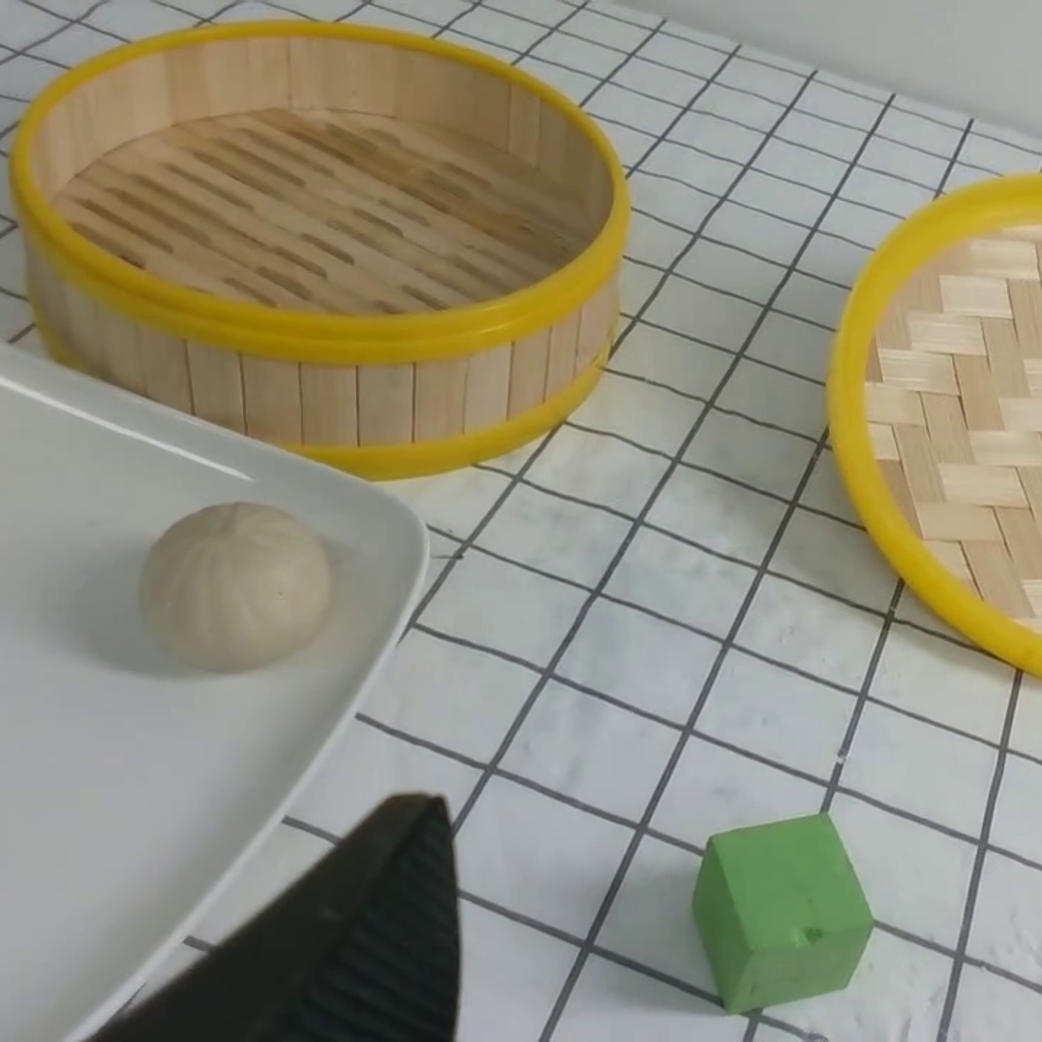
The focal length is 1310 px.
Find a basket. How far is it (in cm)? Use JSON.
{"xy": [323, 200], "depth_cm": 54.6}
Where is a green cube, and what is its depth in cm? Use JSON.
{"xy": [779, 902], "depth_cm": 33.2}
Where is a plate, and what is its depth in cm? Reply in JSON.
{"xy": [26, 786], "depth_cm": 35.6}
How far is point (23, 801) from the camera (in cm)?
35.2
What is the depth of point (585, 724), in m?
0.408
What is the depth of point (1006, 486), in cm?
49.7
